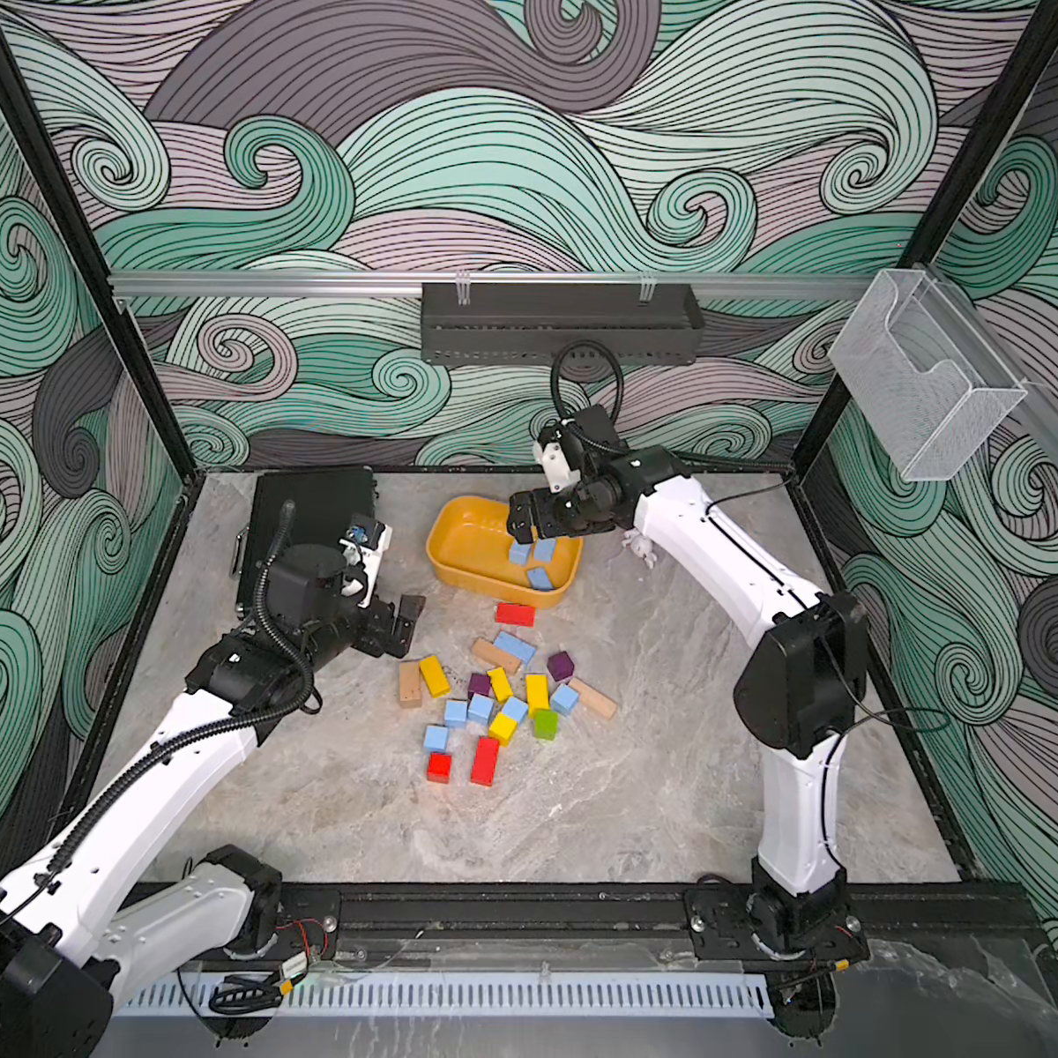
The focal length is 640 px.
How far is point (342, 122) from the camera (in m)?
0.823
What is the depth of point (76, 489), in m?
0.935
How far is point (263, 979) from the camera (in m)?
0.726
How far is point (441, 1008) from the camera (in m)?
0.700
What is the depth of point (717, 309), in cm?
103.0
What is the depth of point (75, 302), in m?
0.931
